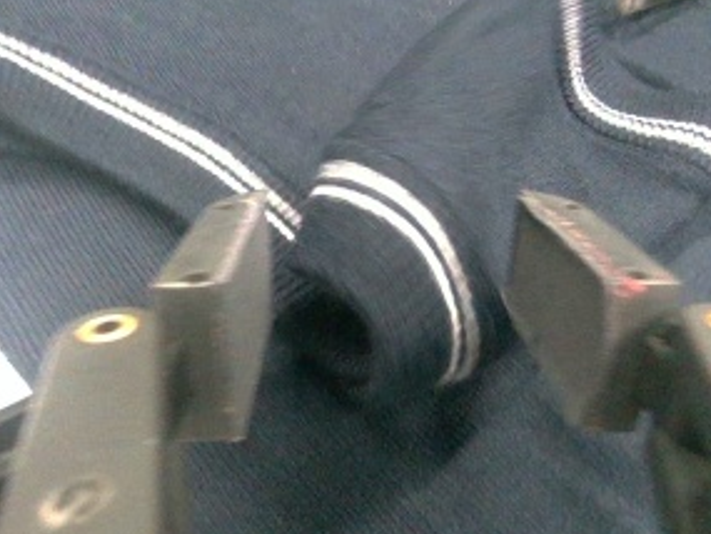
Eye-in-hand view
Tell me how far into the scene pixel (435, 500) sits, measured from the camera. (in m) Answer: 0.106 metres
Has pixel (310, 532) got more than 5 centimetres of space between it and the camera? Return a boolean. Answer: True
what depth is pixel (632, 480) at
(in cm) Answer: 10.9 centimetres
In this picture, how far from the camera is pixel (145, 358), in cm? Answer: 6.8 centimetres
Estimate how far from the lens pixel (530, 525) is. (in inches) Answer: 4.3 inches
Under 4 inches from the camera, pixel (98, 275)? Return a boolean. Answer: False
